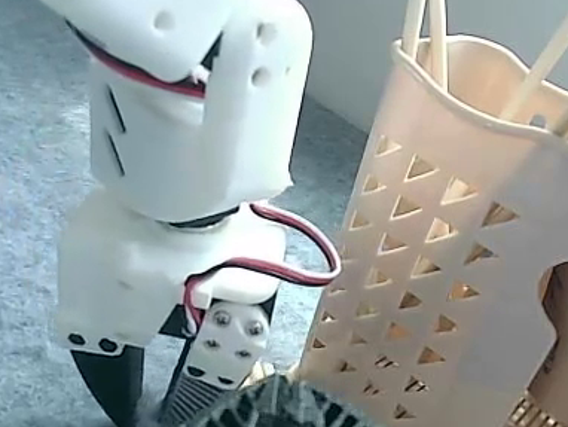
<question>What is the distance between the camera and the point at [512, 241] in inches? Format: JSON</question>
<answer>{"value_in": 8.1}</answer>
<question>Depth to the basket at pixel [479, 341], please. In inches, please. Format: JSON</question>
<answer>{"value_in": 8.8}</answer>
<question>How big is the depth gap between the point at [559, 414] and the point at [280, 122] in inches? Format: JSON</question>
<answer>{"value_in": 1.6}</answer>
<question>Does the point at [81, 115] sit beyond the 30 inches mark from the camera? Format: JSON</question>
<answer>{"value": false}</answer>
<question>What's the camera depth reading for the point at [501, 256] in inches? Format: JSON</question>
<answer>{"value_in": 8.3}</answer>
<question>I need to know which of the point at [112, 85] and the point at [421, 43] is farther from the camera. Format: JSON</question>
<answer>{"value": "point at [421, 43]"}</answer>
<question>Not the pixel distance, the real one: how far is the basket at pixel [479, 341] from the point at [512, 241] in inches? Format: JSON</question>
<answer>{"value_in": 1.6}</answer>
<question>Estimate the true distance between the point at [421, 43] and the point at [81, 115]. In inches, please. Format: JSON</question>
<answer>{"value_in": 12.2}</answer>
